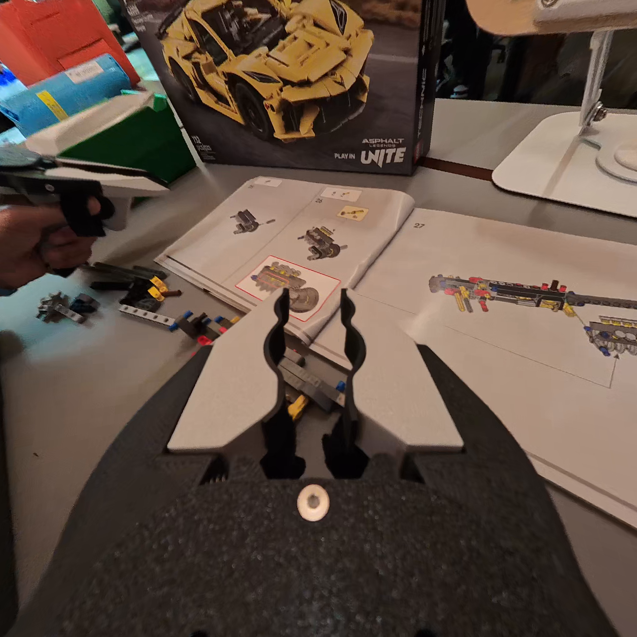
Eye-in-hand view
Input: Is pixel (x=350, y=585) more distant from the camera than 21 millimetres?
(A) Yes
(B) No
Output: (A) Yes
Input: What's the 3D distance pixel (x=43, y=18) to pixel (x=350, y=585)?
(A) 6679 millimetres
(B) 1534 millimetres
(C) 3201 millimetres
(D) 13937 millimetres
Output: (B) 1534 millimetres
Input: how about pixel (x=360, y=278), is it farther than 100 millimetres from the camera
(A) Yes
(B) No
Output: (A) Yes
